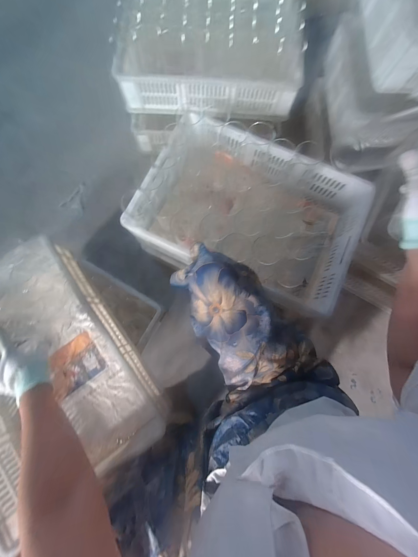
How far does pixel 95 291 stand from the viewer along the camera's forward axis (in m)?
0.649

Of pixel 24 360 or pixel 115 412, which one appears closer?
pixel 24 360

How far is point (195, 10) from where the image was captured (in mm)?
647

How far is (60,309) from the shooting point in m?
0.631

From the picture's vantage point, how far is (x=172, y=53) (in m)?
0.649

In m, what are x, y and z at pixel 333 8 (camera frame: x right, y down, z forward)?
(0.661, -1.429, 1.140)

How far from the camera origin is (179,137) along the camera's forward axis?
62.6 centimetres

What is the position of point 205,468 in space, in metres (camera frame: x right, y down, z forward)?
(-0.008, 0.369, 0.417)

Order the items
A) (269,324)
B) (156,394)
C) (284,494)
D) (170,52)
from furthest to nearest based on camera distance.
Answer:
1. (170,52)
2. (156,394)
3. (269,324)
4. (284,494)

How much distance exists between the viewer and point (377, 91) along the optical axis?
573mm

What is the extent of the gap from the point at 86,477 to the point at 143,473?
169mm

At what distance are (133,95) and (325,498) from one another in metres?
1.035

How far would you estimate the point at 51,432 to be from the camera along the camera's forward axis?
333 millimetres

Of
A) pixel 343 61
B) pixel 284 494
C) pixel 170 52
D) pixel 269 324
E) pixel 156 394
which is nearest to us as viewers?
pixel 284 494

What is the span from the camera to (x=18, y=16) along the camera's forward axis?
1261 mm

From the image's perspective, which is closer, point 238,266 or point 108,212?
point 238,266

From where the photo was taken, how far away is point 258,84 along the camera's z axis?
70.0cm

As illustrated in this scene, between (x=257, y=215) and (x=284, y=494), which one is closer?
(x=284, y=494)

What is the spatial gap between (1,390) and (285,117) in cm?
110.1

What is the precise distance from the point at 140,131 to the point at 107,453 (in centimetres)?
112.0

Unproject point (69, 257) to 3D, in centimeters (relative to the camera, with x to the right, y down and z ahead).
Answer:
(-40.8, -6.0, 62.8)

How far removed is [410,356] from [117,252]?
940 mm

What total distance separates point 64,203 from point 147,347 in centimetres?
72.3
